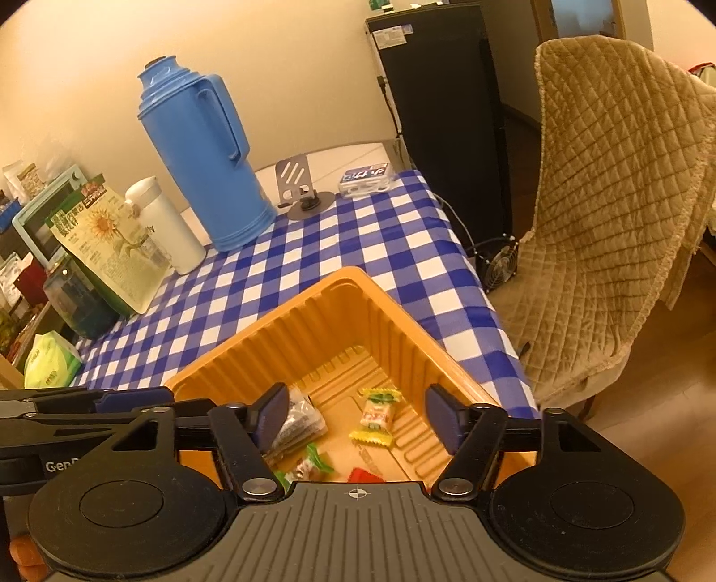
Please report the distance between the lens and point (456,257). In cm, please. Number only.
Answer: 36.3
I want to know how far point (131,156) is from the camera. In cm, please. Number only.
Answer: 104.3
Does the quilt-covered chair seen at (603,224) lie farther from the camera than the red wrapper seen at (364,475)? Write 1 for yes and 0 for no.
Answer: 1
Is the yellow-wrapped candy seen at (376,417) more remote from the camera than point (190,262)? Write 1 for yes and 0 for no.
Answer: 0
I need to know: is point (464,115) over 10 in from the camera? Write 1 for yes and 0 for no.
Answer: 1
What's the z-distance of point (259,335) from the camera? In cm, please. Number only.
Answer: 28.2
